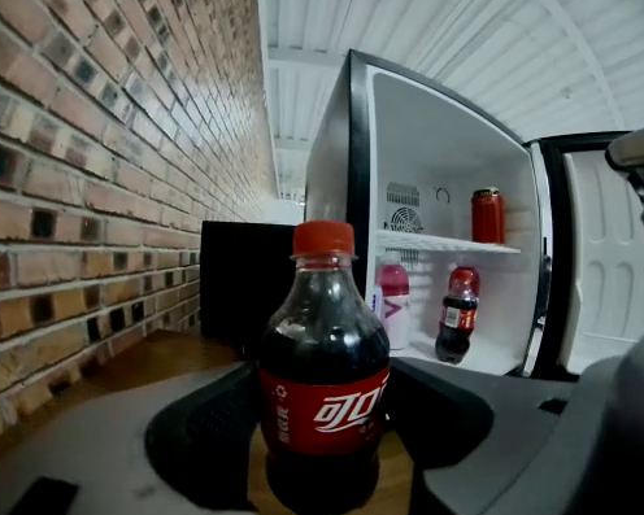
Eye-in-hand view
> Which is further into the scene, the spot at (297, 302) or the spot at (413, 108)?
the spot at (413, 108)
> I'm trying to figure out if the cola bottle at (322, 369) or the spot at (242, 91) is closer to the camera. Which?
the cola bottle at (322, 369)
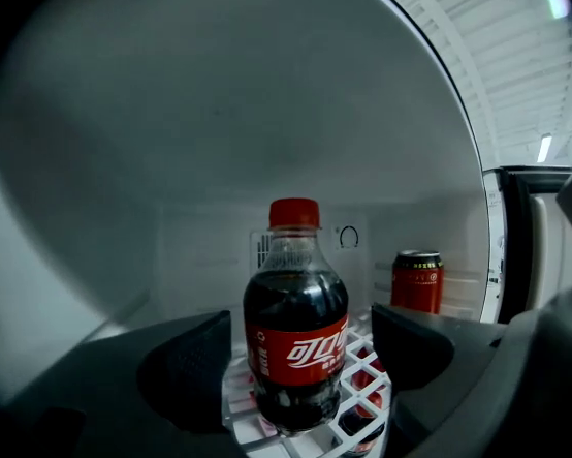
> Which is further into the scene, the cola bottle at (296, 319) or the red can at (417, 279)?
the red can
> I'm trying to figure out if the spot at (381, 249) or the spot at (417, 230) is closer to the camera. Which?
the spot at (417, 230)
